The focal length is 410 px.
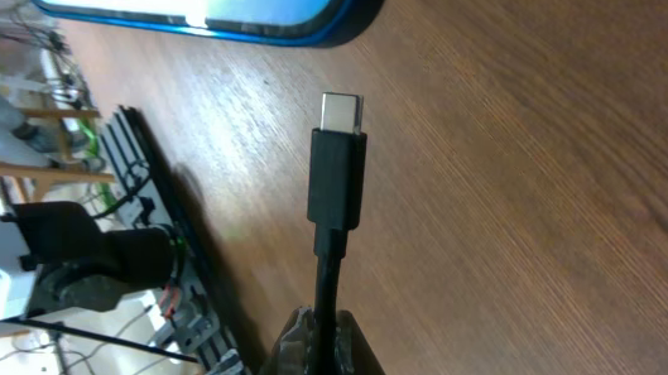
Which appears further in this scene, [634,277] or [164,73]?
[164,73]

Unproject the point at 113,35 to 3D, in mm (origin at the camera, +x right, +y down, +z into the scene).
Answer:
(-296, -203, 537)

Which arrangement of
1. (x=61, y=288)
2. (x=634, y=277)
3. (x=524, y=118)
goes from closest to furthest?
1. (x=634, y=277)
2. (x=524, y=118)
3. (x=61, y=288)

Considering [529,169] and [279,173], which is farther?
[279,173]

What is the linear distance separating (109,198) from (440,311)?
1990 millimetres

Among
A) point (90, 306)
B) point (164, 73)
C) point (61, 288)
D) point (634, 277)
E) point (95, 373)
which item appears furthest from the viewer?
point (95, 373)

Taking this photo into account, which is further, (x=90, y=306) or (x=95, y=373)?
(x=95, y=373)

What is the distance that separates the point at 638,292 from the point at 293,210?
10.25 inches

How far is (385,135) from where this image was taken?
13.20 inches

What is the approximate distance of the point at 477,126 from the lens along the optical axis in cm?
29.8

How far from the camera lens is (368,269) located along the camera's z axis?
0.341 m

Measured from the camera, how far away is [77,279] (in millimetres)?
314

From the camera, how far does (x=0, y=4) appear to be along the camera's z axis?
6.719ft

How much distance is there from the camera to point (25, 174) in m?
1.480

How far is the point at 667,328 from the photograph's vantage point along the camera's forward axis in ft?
0.794

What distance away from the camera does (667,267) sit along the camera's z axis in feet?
0.795

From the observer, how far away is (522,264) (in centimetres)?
28.2

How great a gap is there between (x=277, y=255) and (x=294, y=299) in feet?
0.144

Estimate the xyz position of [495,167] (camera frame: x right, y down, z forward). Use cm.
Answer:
(11.5, -1.4, 29.2)

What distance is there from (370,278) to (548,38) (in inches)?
8.65

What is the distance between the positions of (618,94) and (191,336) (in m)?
0.409

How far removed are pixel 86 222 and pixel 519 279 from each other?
344 mm

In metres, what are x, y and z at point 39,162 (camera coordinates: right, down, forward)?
(-1.148, -0.098, 1.568)
